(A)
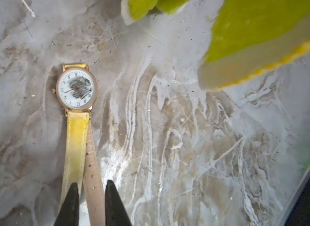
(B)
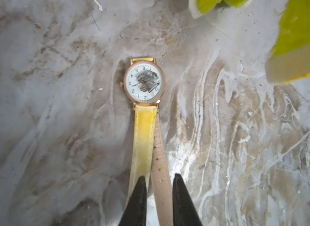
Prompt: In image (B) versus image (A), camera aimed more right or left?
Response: Left.

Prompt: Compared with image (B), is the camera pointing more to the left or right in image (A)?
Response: Right.

